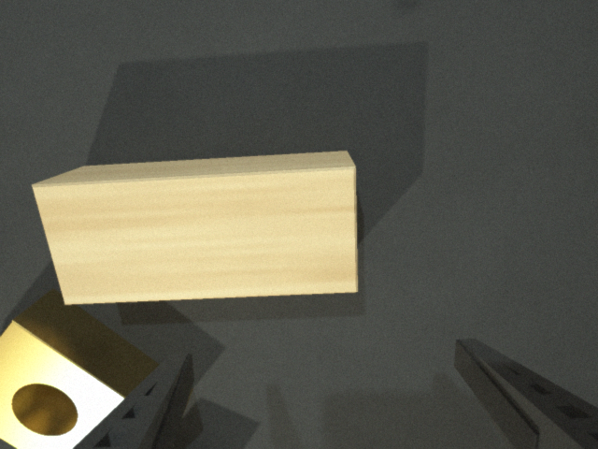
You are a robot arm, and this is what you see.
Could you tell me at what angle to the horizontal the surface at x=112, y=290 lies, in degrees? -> 0 deg
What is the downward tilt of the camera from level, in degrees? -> 71 deg
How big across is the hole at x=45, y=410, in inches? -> 1.1 inches
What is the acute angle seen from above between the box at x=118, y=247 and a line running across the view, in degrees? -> 4 deg
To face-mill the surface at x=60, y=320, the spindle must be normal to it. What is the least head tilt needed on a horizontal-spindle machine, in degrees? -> 0 deg
